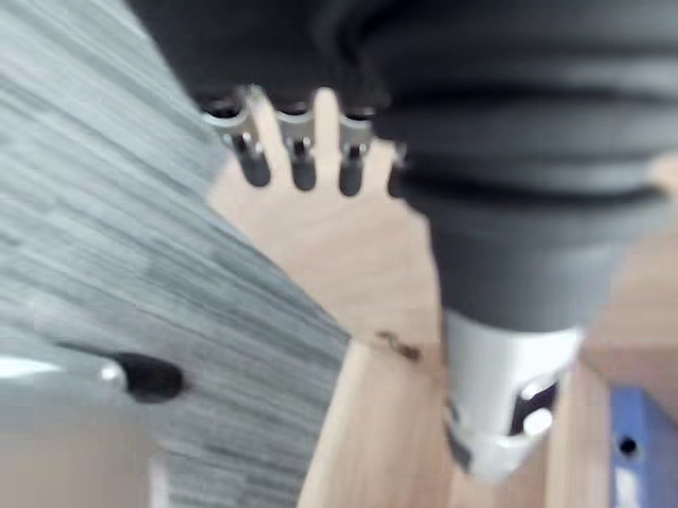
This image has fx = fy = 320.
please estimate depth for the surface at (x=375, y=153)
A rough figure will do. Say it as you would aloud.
Two hundred eighty-eight millimetres.

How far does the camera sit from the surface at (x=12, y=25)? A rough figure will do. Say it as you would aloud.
Five hundred fourteen millimetres.

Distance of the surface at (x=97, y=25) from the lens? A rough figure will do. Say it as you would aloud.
Five hundred ninety-two millimetres.

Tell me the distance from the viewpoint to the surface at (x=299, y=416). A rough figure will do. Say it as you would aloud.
Six hundred fifty-six millimetres.

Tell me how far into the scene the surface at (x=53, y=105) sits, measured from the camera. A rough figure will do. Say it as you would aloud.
Five hundred thirty millimetres.

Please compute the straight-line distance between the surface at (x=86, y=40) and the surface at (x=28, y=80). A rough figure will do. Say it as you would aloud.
One hundred thirty-one millimetres.

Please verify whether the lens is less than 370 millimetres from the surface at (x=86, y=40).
No.

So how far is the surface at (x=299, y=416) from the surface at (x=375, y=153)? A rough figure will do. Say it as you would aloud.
Five hundred sixty-seven millimetres.

